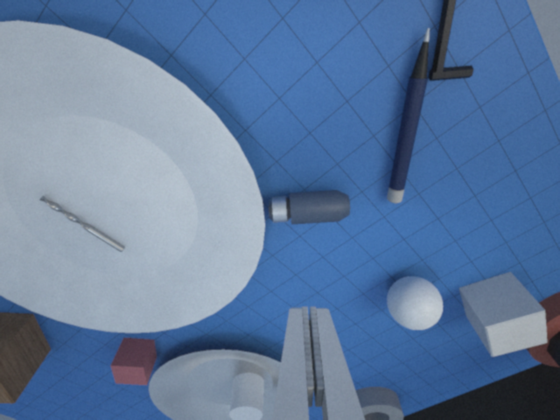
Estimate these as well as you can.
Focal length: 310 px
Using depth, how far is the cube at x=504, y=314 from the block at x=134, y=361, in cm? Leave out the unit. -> 30.2
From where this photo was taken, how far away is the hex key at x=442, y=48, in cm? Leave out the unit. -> 16.2
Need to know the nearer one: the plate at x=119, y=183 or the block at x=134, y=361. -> plate
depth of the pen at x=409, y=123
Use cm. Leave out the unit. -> 17.8
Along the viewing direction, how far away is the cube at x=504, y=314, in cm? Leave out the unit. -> 22.9
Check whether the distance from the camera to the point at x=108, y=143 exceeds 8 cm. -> yes
